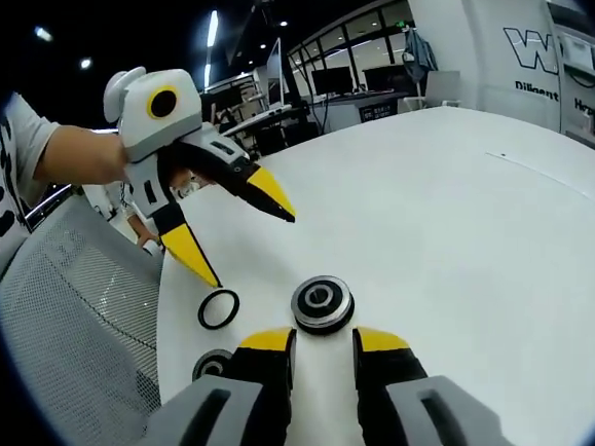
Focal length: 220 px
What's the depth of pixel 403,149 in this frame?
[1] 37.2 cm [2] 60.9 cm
1

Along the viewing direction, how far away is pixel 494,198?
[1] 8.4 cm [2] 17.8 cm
2

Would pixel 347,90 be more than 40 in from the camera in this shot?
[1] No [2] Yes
2

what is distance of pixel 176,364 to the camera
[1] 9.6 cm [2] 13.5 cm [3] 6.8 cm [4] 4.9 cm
2

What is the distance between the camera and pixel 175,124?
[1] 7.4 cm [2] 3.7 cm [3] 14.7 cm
3

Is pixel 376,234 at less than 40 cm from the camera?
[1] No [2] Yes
2

